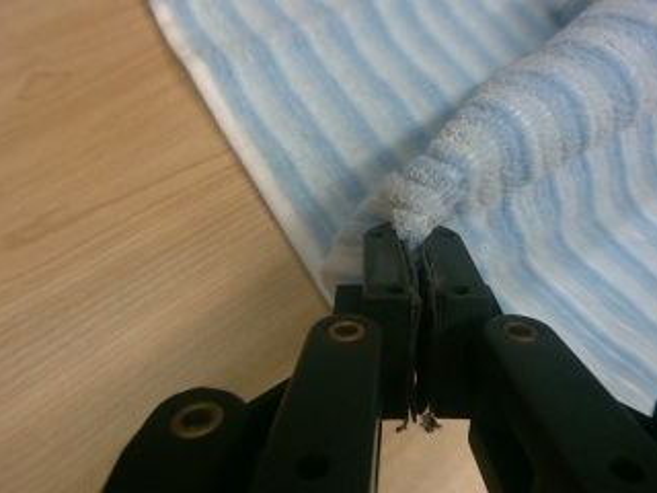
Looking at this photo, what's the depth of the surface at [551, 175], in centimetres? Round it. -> roughly 17 centimetres
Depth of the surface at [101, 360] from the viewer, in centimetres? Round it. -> roughly 15 centimetres
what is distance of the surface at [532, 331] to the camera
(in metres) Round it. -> roughly 0.07 metres
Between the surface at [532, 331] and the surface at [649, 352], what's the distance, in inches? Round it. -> roughly 5 inches
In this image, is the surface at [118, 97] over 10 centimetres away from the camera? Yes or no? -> yes
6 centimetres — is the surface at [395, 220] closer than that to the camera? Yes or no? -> no
